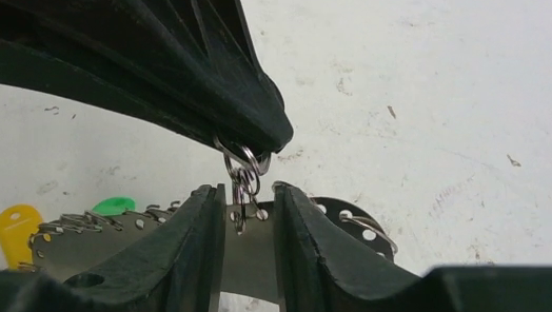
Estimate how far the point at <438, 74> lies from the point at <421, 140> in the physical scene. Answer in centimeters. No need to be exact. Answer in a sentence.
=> I'd say 8 cm.
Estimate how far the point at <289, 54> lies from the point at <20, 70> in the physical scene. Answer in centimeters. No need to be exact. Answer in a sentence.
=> I'd say 28 cm.
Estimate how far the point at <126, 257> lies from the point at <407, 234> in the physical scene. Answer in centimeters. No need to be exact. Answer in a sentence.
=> I'd say 22 cm.
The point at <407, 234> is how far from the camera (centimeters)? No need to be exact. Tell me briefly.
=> Estimated at 28 cm.
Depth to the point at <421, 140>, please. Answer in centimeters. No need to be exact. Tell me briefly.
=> Close to 33 cm.
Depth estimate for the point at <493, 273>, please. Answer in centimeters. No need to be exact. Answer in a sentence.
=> It's about 3 cm away.
